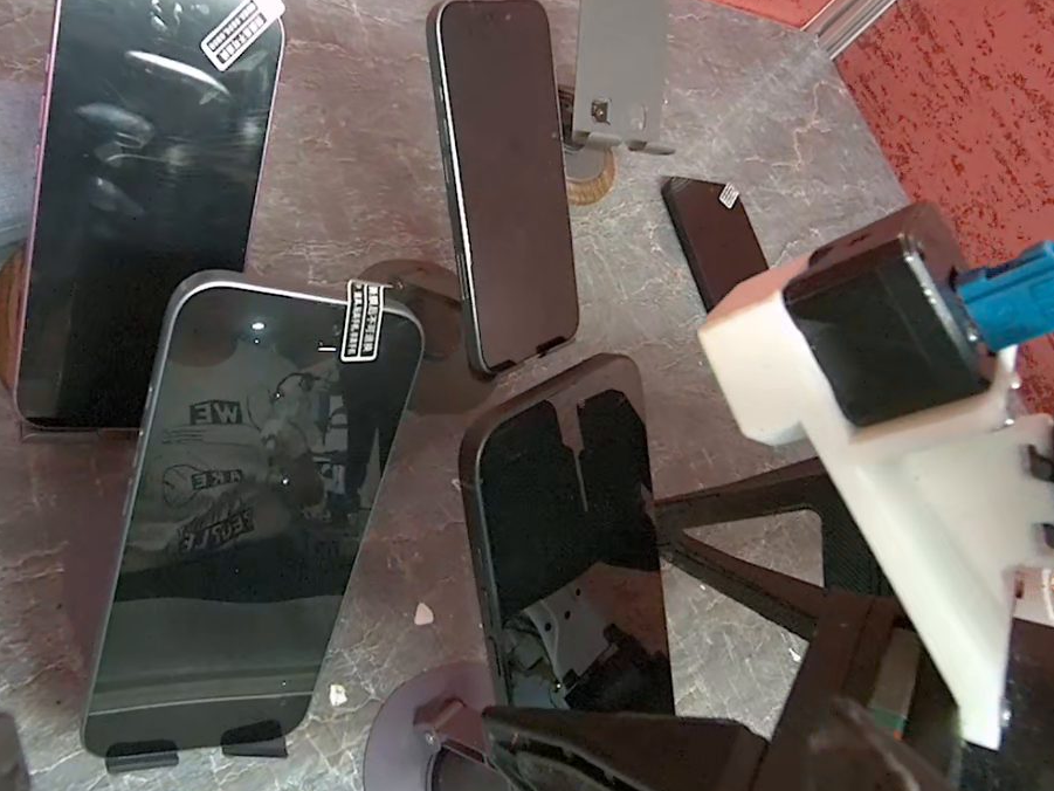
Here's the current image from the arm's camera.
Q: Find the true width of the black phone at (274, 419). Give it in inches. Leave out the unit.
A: 2.8
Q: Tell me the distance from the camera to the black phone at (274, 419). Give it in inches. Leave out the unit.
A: 8.5
